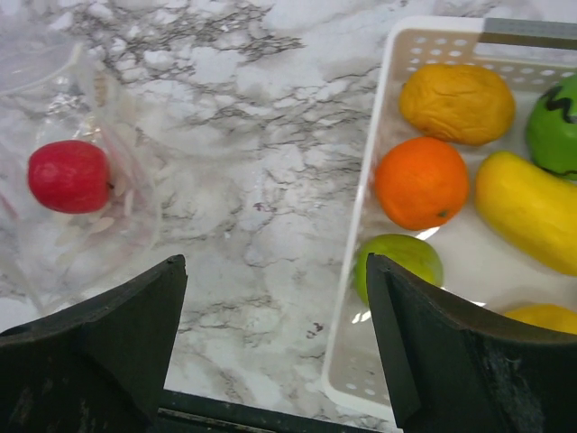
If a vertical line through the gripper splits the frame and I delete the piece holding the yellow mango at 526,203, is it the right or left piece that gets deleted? right
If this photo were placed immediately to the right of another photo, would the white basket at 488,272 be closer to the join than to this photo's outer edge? no
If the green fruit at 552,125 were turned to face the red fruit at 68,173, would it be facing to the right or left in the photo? left
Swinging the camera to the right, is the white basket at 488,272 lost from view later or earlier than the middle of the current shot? later
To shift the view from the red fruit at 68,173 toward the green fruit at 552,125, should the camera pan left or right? right
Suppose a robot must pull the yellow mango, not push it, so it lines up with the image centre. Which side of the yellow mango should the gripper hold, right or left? left
